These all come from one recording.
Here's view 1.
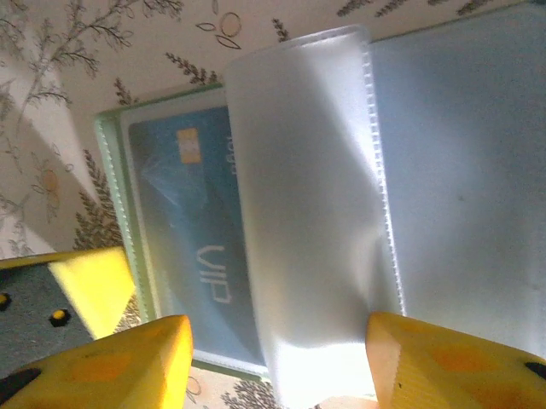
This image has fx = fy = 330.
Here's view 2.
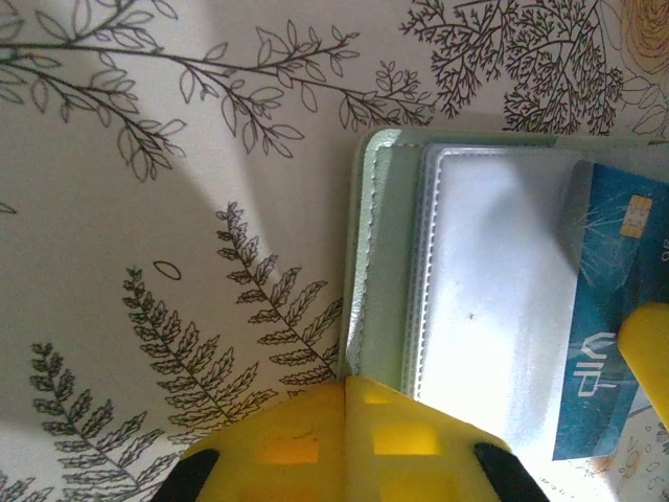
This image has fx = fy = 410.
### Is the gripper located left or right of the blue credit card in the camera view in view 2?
left

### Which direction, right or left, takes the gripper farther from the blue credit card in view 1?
right

